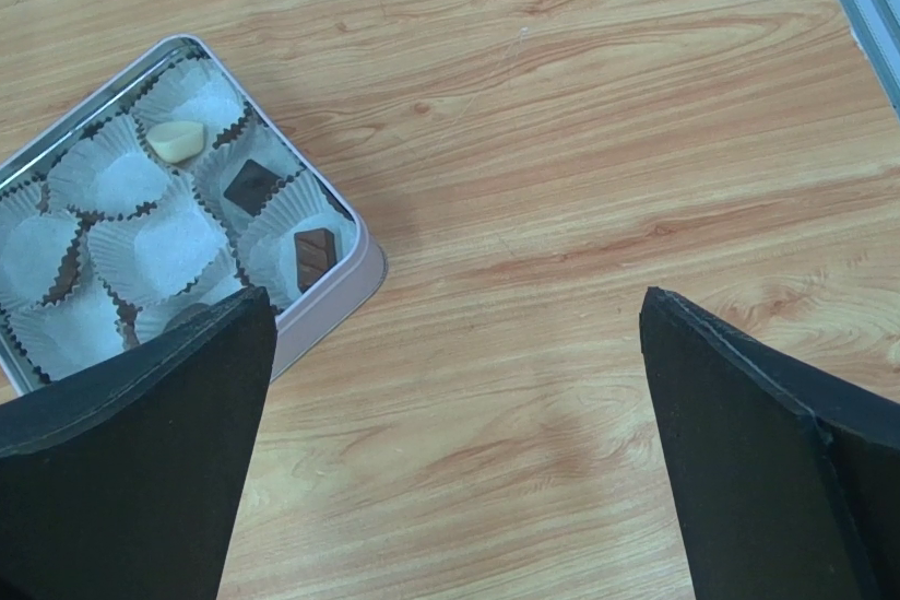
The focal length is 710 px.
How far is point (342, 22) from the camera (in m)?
0.463
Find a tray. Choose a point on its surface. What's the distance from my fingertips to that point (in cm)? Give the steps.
Where the fingertips would meet: pixel (454, 307), depth: about 14.9 cm
Tray: pixel (95, 240), depth: about 39.1 cm
Ahead = object depth - fingertip depth = 39.1 - 14.9 = 24.2 cm
Right of the fingertips: about -20.1 cm
Down from the fingertips: about -0.9 cm
Total distance = sqrt(ahead^2 + right^2 + down^2) = sqrt(24.2^2 + (-20.1)^2 + (-0.9)^2) = 31.5 cm
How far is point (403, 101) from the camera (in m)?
0.437
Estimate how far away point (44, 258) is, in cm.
39.4
